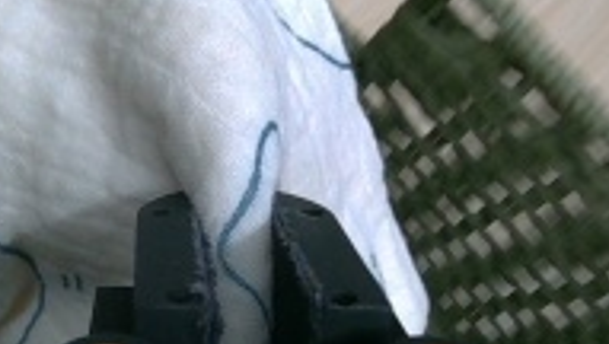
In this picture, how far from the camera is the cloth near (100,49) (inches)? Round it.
The camera is 4 in from the cloth near (100,49).
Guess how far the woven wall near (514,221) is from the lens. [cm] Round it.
It's 20 cm away.
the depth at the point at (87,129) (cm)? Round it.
Roughly 9 cm.
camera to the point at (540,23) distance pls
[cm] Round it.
About 34 cm.
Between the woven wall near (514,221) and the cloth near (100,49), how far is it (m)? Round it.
Roughly 0.14 m in a straight line.
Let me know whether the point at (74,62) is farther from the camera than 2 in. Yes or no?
yes
